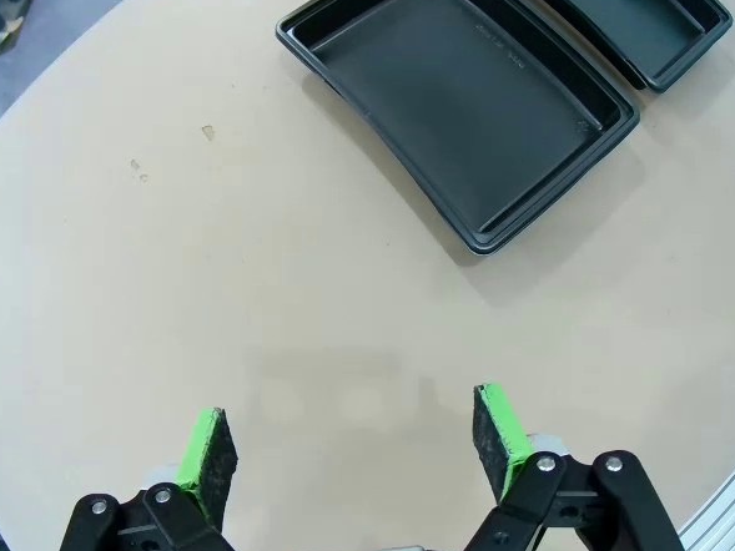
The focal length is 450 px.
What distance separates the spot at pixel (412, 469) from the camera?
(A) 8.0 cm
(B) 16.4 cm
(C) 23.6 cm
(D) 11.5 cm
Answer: C
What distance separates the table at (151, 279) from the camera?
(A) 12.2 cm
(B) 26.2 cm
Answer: B
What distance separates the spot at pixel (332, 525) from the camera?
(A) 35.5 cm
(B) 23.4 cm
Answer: B
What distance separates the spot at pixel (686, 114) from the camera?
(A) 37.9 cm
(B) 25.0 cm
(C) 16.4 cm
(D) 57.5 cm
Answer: B
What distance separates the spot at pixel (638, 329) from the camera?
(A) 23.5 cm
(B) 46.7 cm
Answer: A
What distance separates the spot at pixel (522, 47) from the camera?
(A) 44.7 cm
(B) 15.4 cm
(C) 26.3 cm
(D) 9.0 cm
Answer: C
